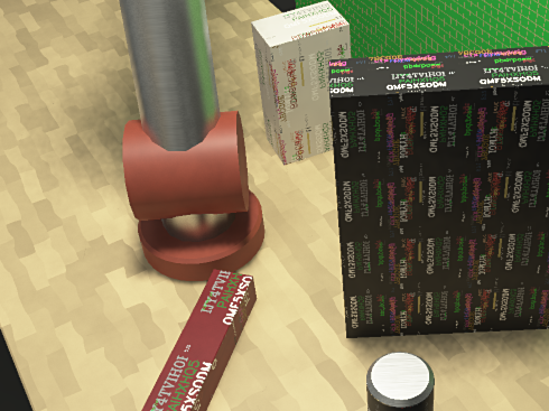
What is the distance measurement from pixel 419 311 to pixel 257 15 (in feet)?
2.228

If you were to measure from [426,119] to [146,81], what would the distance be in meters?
0.302

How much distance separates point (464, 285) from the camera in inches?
32.60

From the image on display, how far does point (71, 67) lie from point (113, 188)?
0.301 meters

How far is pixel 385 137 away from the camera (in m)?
0.714

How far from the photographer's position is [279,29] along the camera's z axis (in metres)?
1.009

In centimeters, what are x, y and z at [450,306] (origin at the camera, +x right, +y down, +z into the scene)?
(17.1, 9.7, 84.9)

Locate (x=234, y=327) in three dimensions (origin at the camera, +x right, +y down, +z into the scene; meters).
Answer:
(-0.040, 0.122, 0.881)

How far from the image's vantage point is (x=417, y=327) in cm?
87.1

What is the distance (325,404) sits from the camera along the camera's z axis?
0.830 m

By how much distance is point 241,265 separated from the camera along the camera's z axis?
969mm

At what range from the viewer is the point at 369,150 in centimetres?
72.3

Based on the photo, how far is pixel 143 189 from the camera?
35.37 inches

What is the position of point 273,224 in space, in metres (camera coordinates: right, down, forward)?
(-0.001, 0.022, 1.021)

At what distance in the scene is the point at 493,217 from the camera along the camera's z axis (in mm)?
769

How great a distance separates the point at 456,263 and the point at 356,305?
0.350 feet

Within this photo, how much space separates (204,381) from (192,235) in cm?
19.0
